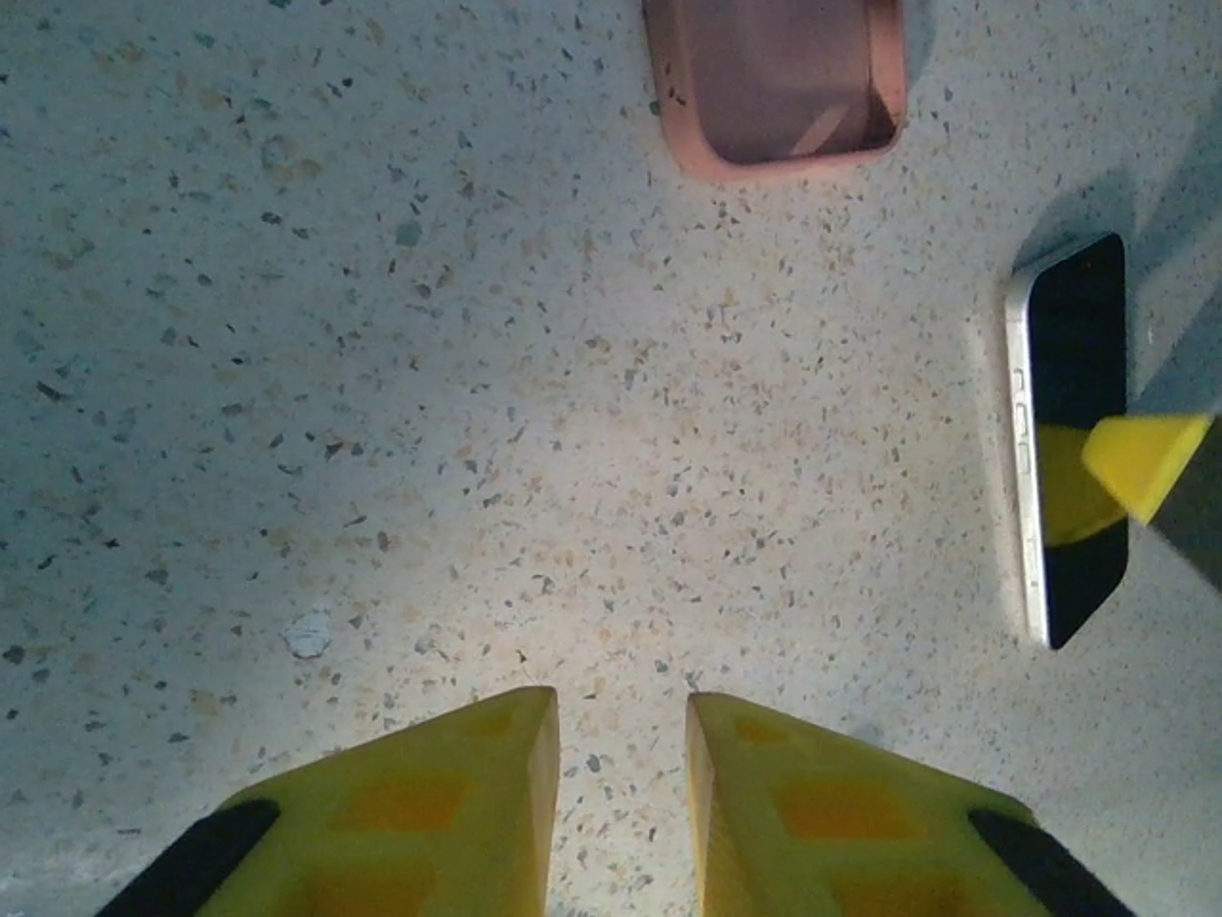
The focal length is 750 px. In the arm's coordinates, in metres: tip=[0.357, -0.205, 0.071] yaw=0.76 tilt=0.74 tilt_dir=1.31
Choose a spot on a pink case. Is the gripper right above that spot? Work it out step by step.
Pink case: pixel (774, 86)
Spot straight below the gripper: (431, 610)
Offset right in the image ≈ 0.084 m
Offset up in the image ≈ 0.110 m
Image right, in the arm's axes = (cos(yaw), sin(yaw)) = (cos(0.76), sin(0.76)) = (0.725, 0.689)
Image up, in the arm's axes = (-sin(yaw), cos(yaw)) = (-0.689, 0.725)
Move = offset right * image right + offset up * image up = 0.084 * (0.725, 0.689) + 0.110 * (-0.689, 0.725) = (-0.015, 0.138) m
New position = tip + move = (0.357, -0.205) + (-0.015, 0.138) = (0.342, -0.067) m
Distance to move = sqrt((-0.015)^2 + 0.138^2) = 0.139 m
Lined up (within 0.02 m)? 0.139 >= 0.02, so no
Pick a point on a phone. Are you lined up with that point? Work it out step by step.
Phone: pixel (1066, 339)
Spot straight below the gripper: (431, 610)
Offset right in the image ≈ 0.222 m
Offset up in the image ≈ 0.055 m
Image right, in the arm's axes = (cos(yaw), sin(yaw)) = (cos(0.76), sin(0.76)) = (0.725, 0.689)
Image up, in the arm's axes = (-sin(yaw), cos(yaw)) = (-0.689, 0.725)
Move = offset right * image right + offset up * image up = 0.222 * (0.725, 0.689) + 0.055 * (-0.689, 0.725) = (0.123, 0.193) m
New position = tip + move = (0.357, -0.205) + (0.123, 0.193) = (0.480, -0.012) m
Distance to move = sqrt(0.123^2 + 0.193^2) = 0.229 m
Lined up (within 0.02 m)? 0.229 >= 0.02, so no
